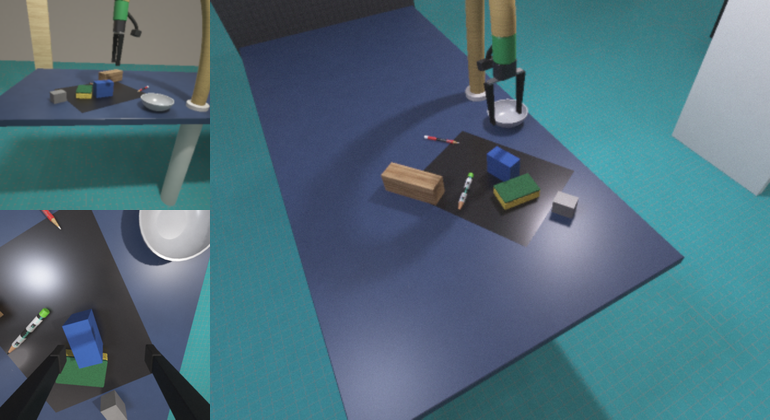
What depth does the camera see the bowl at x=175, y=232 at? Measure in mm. I'd say 240 mm.
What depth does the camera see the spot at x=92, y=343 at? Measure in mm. I'd say 228 mm.
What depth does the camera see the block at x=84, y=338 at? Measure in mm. I'd say 226 mm.
